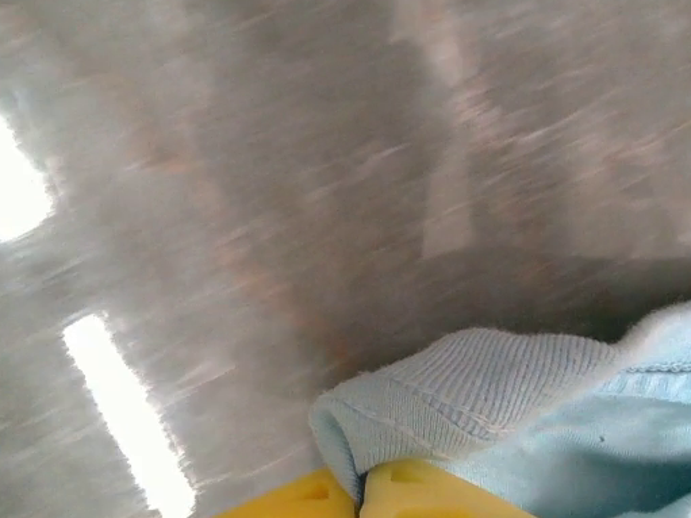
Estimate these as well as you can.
What's the straight distance from the t-shirt at [494, 391] over to the spot at pixel [199, 300]? Roughly is fine. Tell me briefly.
Estimated: 2 inches.

Please report the distance between the lens and the t-shirt at [494, 391]. Roughly is fine. Tell me briefly.
The camera is 3 inches from the t-shirt at [494, 391].

Depth reading at the spot at pixel [406, 215]? Roughly is fine. Tell me briefly.
It's 4 inches away.

how far is it the spot at pixel [409, 154] to the spot at pixel [257, 72]
Roughly is fine. Tell me briefly.
It's about 1 inch.

